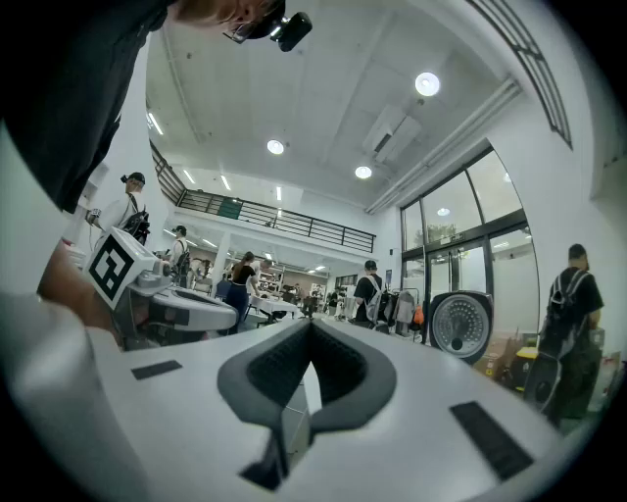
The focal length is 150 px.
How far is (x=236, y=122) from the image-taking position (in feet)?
12.188

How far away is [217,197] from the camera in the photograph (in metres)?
4.729

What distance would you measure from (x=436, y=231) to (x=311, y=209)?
4250 millimetres

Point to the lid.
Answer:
[460,326]

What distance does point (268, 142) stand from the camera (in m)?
3.728

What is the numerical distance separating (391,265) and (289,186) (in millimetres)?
4835

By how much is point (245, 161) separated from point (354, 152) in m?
4.163

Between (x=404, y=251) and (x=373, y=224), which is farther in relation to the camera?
(x=373, y=224)

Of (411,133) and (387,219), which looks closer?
(411,133)

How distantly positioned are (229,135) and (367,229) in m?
6.526

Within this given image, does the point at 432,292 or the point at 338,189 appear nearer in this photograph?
the point at 432,292

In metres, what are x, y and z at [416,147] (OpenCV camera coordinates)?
(3.091, -3.007, 3.404)

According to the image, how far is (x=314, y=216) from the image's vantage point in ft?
18.153

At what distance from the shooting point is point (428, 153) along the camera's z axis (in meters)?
2.910

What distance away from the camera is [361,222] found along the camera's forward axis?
5930mm

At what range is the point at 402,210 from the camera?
193.89 inches

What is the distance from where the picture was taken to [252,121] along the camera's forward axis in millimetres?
3715

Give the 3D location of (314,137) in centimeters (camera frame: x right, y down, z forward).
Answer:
(2.2, -358.8, 418.2)
